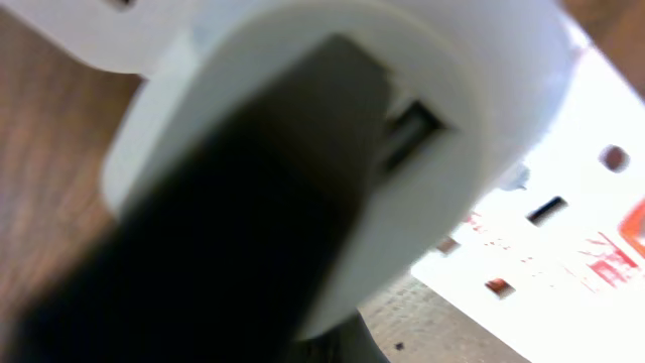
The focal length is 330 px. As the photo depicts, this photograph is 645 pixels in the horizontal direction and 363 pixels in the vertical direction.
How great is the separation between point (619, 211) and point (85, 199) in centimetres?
15.7

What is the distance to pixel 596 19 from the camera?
81 millimetres

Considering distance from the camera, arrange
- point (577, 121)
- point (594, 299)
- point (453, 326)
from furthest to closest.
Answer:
1. point (453, 326)
2. point (594, 299)
3. point (577, 121)

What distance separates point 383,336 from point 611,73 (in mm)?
118

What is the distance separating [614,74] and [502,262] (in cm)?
4.8

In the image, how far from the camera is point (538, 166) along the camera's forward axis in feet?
0.229

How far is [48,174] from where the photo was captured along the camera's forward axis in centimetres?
10.9

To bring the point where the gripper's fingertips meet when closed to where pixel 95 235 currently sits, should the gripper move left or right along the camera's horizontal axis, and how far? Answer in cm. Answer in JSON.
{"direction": "left", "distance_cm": 8.4}

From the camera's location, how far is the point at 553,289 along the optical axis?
8.8 centimetres

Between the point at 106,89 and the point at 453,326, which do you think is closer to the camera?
the point at 106,89

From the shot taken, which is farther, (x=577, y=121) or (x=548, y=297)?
(x=548, y=297)

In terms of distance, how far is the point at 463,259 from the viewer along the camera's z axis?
8.5 centimetres

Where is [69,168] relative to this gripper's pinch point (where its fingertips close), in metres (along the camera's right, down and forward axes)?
(-0.083, -0.038, 0.013)

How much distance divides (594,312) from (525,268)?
0.091 feet

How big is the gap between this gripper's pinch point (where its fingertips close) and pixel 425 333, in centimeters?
6.7

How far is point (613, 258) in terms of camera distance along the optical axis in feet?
0.270

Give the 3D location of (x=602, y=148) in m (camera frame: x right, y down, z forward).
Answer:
(0.061, -0.007, 0.070)

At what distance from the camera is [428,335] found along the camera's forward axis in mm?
136

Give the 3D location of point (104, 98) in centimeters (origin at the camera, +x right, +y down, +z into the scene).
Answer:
(-6.4, -2.4, 9.6)

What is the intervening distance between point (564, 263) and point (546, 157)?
1.33 inches

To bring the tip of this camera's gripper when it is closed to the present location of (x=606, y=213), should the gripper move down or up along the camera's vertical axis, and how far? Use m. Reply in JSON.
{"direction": "up", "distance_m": 0.027}

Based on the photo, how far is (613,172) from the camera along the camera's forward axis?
2.83 inches

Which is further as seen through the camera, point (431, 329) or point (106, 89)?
point (431, 329)

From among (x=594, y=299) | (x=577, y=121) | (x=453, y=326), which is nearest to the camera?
(x=577, y=121)

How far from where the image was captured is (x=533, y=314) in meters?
0.093

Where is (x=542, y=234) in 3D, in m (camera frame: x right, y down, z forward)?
(0.055, 0.013, 0.080)
